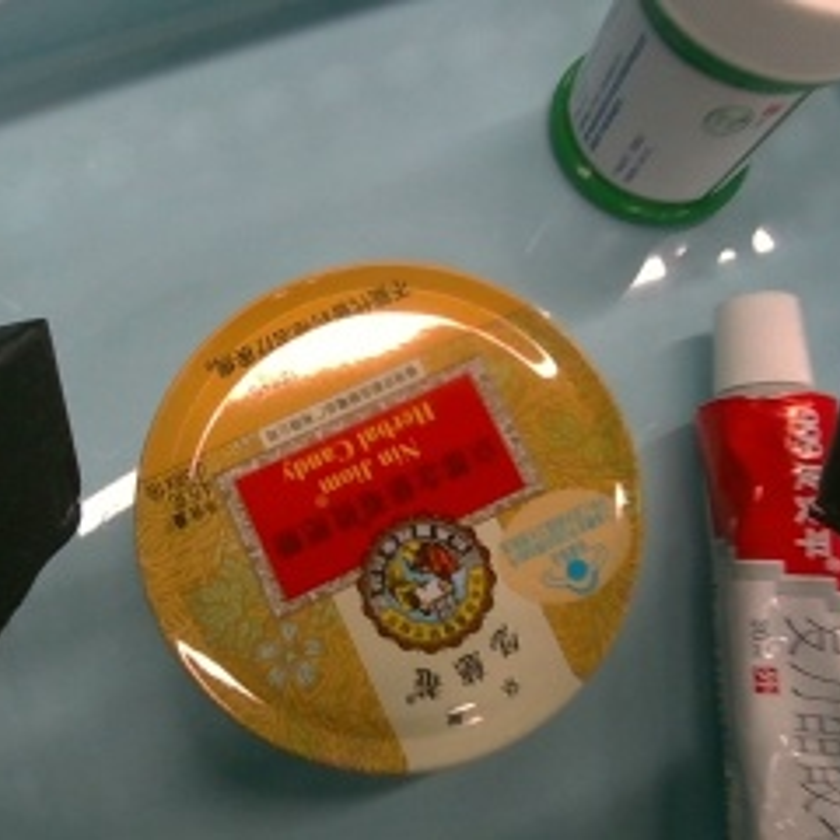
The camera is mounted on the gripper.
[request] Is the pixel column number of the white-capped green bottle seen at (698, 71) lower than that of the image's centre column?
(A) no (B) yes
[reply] (A)
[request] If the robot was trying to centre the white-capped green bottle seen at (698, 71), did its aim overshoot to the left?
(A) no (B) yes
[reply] (B)
